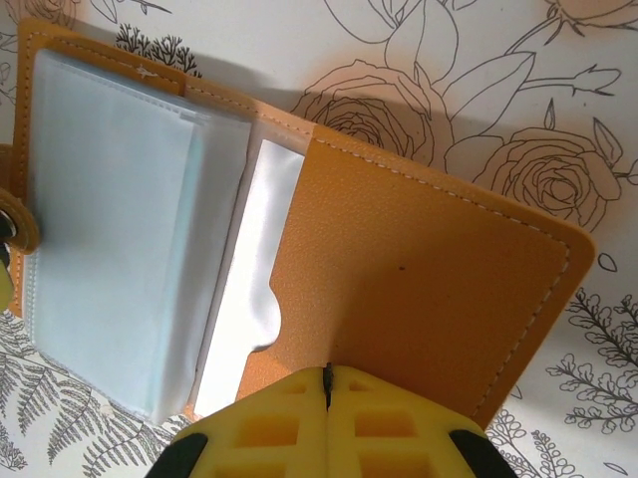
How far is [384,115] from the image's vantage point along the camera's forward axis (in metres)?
0.09

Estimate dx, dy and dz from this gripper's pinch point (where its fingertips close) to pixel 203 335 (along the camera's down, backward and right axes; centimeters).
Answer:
(-0.8, -1.8, -3.5)

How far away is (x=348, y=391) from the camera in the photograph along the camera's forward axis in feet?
0.26

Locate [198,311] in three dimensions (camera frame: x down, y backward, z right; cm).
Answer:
(2.0, -10.7, -3.4)

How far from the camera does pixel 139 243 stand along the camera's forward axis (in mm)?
102

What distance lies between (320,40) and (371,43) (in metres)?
0.01

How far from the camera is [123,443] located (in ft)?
0.49

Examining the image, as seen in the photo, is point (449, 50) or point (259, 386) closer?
point (449, 50)

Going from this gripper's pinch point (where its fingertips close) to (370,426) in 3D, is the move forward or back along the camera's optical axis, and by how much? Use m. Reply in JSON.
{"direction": "back", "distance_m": 0.020}

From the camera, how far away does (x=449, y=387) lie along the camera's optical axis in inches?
3.20

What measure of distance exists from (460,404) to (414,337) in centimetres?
1.7

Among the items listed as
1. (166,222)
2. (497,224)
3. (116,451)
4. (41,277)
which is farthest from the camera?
(116,451)

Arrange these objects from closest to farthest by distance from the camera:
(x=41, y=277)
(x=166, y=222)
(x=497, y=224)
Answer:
(x=497, y=224), (x=166, y=222), (x=41, y=277)

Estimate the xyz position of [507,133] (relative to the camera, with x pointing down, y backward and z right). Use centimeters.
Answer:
(-2.2, -8.3, 4.0)

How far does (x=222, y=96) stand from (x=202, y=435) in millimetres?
76

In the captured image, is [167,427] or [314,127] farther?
[167,427]

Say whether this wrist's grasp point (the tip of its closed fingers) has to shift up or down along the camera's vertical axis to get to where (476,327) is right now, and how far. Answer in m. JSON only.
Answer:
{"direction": "up", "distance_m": 0.018}

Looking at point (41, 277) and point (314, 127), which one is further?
point (41, 277)

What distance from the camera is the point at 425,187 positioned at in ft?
0.24

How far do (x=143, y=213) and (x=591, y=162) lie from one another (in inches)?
4.07

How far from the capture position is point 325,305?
89 mm

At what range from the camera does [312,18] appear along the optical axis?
90mm

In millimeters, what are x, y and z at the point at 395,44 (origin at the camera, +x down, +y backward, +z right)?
(-43, -86, 16)

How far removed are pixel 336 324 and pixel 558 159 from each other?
0.194 feet

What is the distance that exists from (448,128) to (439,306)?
3.9cm

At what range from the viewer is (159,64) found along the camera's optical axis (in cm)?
10.1

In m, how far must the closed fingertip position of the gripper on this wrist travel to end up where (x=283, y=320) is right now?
0.02
